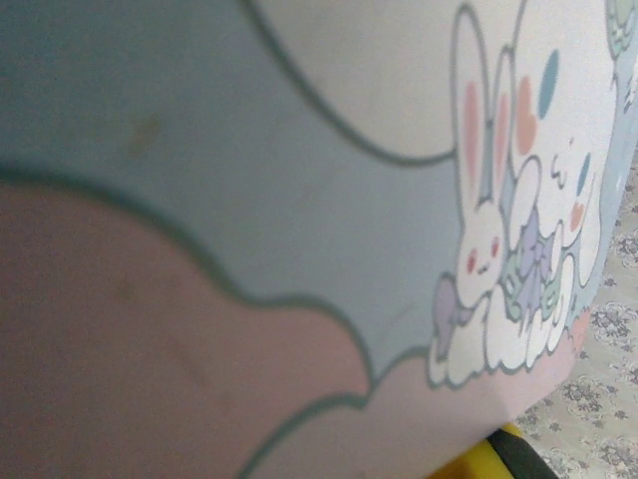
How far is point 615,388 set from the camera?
546 mm

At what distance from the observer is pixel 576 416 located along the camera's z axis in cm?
56.3

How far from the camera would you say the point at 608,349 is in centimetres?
55.9

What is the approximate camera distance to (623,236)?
1.886 feet

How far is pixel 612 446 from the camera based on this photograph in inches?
21.10

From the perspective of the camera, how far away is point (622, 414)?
0.54m

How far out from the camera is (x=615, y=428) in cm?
53.8

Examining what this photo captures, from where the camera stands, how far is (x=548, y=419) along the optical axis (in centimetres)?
57.9

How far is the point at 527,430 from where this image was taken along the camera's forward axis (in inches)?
23.26
